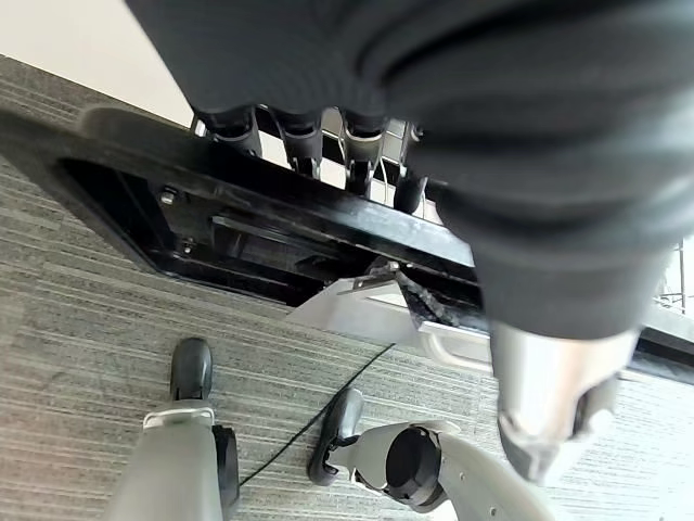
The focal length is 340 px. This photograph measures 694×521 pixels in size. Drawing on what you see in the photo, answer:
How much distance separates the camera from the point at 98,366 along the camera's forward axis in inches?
22.74

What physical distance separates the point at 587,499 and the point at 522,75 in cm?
123.0

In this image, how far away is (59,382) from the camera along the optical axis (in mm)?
559

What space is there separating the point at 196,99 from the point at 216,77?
0.43 inches

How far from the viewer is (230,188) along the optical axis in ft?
0.30

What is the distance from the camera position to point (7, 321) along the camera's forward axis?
54.2 cm

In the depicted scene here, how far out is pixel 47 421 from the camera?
551mm

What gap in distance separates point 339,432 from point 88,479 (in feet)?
1.40

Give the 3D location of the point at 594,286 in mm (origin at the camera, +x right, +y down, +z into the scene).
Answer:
(37, 1, 53)

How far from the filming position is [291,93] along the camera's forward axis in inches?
2.42

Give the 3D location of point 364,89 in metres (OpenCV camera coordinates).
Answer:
(0.002, -0.031, 0.056)

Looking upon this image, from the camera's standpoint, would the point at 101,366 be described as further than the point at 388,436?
Yes

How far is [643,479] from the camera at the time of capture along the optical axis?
1003mm

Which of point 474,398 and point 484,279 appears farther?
point 474,398

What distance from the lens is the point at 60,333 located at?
56.4 centimetres

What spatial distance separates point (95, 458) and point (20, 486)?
0.11 meters

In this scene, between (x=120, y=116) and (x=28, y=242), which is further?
(x=28, y=242)

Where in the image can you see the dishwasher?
(325, 232)
